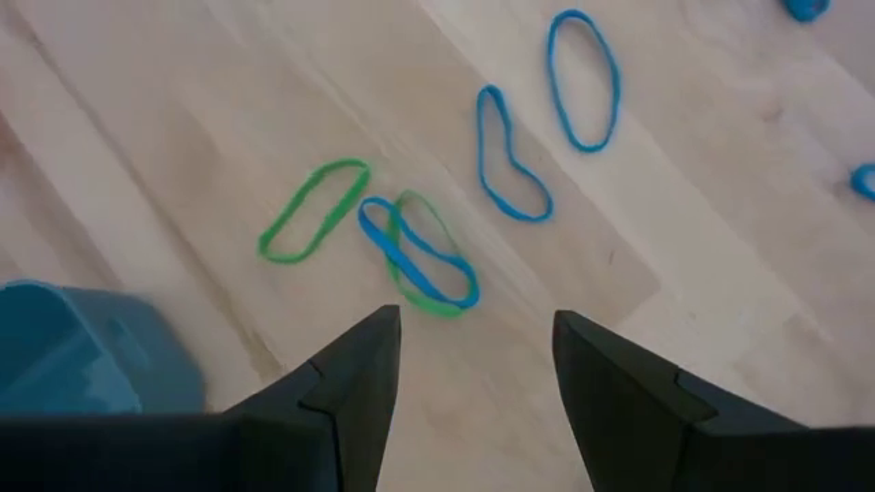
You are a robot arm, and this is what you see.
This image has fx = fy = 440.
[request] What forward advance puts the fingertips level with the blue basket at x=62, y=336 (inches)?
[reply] 4.6 inches.
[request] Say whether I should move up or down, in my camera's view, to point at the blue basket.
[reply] Down.
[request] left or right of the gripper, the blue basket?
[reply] Left.
